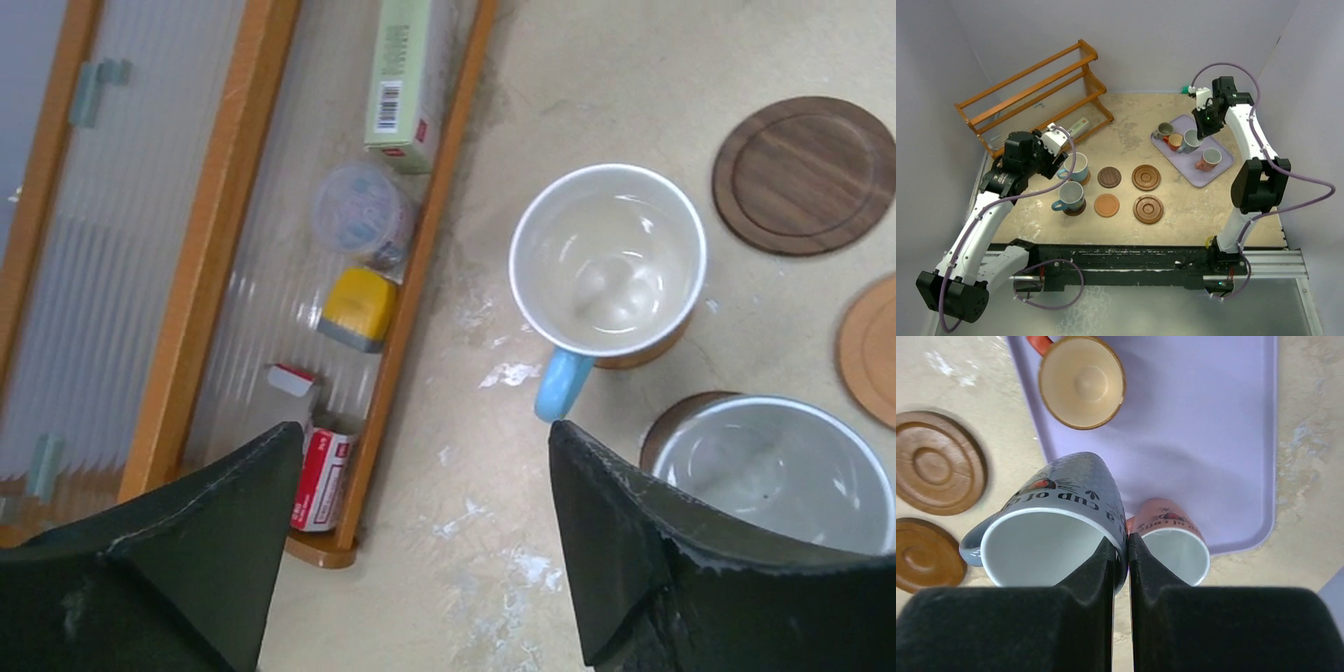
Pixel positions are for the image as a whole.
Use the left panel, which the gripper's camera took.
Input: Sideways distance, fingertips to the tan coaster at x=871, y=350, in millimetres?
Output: right by 226 millimetres
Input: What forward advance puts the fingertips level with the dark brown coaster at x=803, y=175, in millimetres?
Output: ~185 millimetres
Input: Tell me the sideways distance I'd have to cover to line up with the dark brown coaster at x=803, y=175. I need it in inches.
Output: right by 7.9 inches
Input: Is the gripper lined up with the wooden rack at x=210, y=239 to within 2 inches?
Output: no
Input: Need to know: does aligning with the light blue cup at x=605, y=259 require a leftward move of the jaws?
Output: no
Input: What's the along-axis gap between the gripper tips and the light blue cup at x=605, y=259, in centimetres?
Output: ~17.2 centimetres
